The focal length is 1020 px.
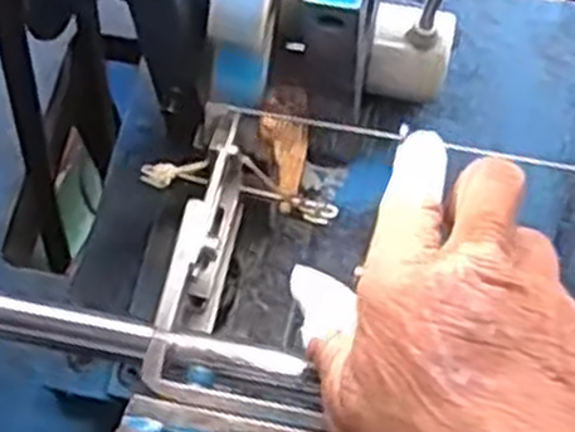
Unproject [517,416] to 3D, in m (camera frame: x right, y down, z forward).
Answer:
(0.060, 0.052, 0.266)

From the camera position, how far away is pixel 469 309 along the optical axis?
0.929 ft

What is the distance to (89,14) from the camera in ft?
1.576

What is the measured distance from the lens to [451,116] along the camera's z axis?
19.06 inches

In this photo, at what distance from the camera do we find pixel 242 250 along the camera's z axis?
418mm

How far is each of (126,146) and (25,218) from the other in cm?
7.2

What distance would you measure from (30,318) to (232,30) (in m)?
0.119

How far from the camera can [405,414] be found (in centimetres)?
27.1

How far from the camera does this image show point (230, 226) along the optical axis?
0.379 metres

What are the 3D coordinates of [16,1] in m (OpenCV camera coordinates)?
(-0.103, -0.081, 0.383)

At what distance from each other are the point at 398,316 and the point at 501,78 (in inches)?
9.21

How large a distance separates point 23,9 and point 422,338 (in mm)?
206

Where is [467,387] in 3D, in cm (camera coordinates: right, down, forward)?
(4.7, 4.5, 27.0)

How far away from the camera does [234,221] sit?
0.381 metres

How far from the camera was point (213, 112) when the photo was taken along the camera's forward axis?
37.5cm

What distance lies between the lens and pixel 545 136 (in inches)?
18.74
